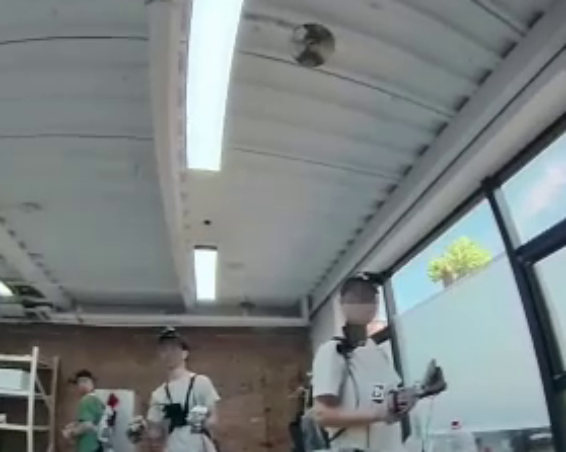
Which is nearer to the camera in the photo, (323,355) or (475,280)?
(323,355)

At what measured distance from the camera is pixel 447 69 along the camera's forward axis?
1684 mm

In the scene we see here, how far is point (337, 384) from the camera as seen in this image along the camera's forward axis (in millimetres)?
1062

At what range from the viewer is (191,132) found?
1688 millimetres

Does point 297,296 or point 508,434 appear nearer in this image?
point 508,434

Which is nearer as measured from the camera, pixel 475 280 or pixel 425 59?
pixel 425 59

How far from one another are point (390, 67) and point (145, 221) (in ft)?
7.896

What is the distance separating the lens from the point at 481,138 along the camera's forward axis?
5.788ft

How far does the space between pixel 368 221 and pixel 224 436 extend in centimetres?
336.7

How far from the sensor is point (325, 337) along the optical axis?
4.097 m

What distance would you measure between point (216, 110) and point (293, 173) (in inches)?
39.94

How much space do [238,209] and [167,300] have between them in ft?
7.772

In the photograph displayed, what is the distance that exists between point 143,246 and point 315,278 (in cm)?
217.7

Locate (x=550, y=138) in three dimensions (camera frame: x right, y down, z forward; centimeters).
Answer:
(163.3, -66.7, 150.2)

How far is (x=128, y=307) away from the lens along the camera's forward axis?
4.323m

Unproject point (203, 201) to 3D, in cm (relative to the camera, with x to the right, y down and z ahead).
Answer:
(-68.0, -21.7, 273.5)

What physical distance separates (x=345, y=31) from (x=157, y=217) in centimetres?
217.5

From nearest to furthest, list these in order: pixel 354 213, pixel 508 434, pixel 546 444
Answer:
pixel 546 444 → pixel 508 434 → pixel 354 213

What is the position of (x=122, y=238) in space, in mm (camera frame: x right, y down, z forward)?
(-1626, 72, 3105)

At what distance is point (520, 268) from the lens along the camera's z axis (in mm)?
1533

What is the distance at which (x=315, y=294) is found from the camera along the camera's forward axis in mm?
4435

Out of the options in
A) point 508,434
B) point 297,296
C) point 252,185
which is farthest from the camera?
point 297,296

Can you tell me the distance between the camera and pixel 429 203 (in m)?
2.274
